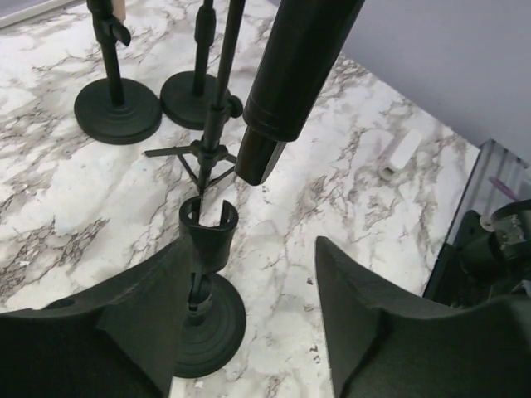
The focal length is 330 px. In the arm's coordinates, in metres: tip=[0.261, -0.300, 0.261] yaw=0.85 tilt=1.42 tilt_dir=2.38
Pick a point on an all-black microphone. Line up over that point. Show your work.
All-black microphone: at (310, 31)
Where the gripper would land: (208, 329)
Error right in the picture: about 0.008 m
Error up in the picture: about 0.065 m
Picture right, in the arm's axes = (cos(yaw), sin(yaw)) = (cos(0.85), sin(0.85)) = (0.660, 0.751)
Picture up, in the arm's axes = (-sin(yaw), cos(yaw)) = (-0.751, 0.660)
Move = error right * picture right + error up * picture up = 0.008 * (0.660, 0.751) + 0.065 * (-0.751, 0.660) = (-0.044, 0.049) m
New position = tip + move = (0.261, -0.300) + (-0.044, 0.049) = (0.217, -0.251) m
Length of the move = sqrt((-0.044)^2 + 0.049^2) = 0.066 m
Lined up to begin with (within 0.02 m)? 0.066 >= 0.02, so no
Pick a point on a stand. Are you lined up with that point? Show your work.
Stand: at (117, 109)
Where the gripper would land: (208, 329)
Error right in the picture: about -0.148 m
Error up in the picture: about 0.272 m
Picture right, in the arm's axes = (cos(yaw), sin(yaw)) = (cos(0.85), sin(0.85)) = (0.660, 0.751)
Picture up, in the arm's axes = (-sin(yaw), cos(yaw)) = (-0.751, 0.660)
Move = error right * picture right + error up * picture up = -0.148 * (0.660, 0.751) + 0.272 * (-0.751, 0.660) = (-0.302, 0.068) m
New position = tip + move = (0.261, -0.300) + (-0.302, 0.068) = (-0.041, -0.232) m
Length of the move = sqrt((-0.302)^2 + 0.068^2) = 0.310 m
Lined up (within 0.02 m)? 0.310 >= 0.02, so no
